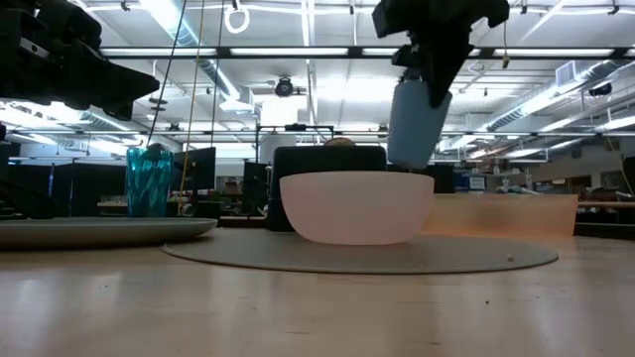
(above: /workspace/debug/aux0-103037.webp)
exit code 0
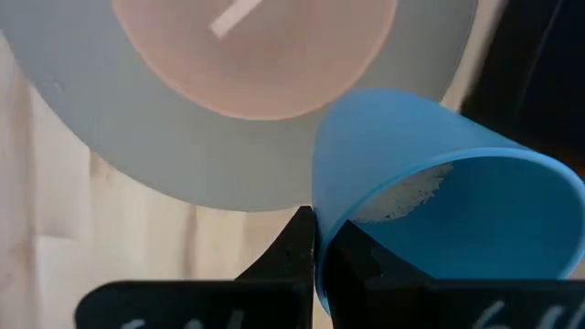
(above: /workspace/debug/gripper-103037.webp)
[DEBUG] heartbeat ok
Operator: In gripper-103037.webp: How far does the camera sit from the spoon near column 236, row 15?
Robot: 235 mm.
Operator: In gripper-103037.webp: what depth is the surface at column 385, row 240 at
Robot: 134 mm.
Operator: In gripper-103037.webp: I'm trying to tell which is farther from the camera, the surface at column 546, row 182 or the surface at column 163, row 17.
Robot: The surface at column 163, row 17.
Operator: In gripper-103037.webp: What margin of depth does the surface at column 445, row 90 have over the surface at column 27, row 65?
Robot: 68 mm.
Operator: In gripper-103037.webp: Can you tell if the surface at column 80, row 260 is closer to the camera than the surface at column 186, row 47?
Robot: Nope.
